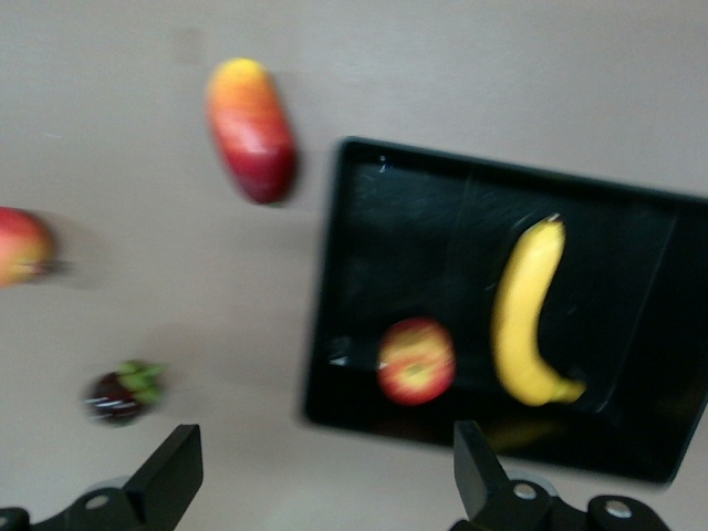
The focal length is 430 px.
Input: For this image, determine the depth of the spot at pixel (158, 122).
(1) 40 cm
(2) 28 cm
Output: (1) 40 cm
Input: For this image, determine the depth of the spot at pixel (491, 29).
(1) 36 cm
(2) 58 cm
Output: (1) 36 cm
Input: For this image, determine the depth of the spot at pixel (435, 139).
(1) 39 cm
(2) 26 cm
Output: (1) 39 cm
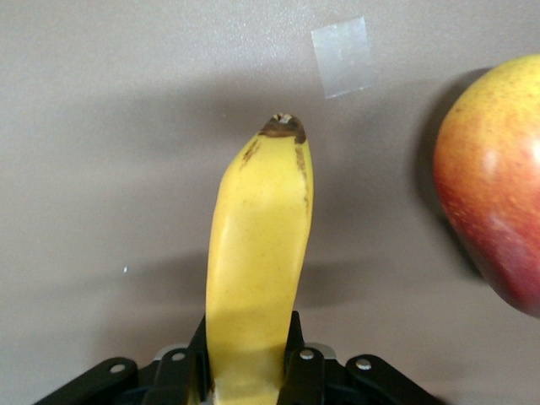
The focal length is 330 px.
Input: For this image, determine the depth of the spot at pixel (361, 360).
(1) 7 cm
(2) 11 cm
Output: (2) 11 cm
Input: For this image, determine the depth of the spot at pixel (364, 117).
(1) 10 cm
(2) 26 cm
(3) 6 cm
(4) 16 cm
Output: (4) 16 cm
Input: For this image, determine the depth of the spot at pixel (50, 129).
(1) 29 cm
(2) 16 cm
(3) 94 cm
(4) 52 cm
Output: (2) 16 cm
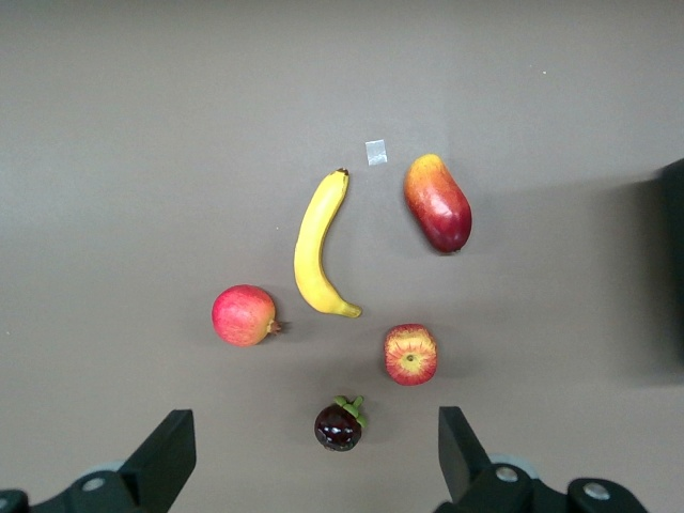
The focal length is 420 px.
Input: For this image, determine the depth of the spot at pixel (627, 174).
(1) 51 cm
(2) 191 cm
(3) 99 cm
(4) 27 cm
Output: (1) 51 cm
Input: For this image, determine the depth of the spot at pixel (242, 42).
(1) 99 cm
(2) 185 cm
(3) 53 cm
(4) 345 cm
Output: (3) 53 cm
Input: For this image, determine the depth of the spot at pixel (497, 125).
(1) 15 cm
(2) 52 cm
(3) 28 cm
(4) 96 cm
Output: (2) 52 cm
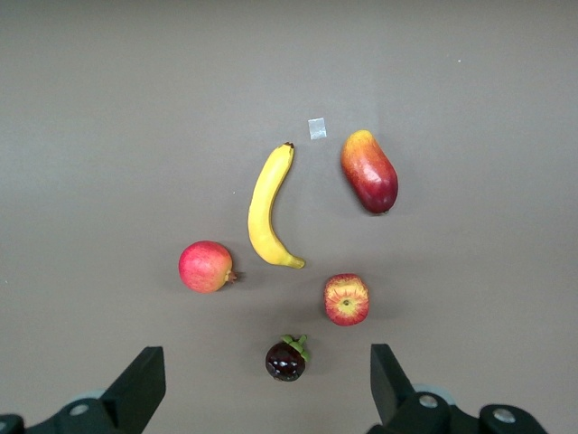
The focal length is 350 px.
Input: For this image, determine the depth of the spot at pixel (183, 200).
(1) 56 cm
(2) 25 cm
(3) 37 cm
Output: (1) 56 cm
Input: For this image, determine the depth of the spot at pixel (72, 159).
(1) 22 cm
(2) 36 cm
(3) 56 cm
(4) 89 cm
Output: (3) 56 cm
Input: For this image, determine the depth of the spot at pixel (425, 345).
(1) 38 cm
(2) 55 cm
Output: (2) 55 cm
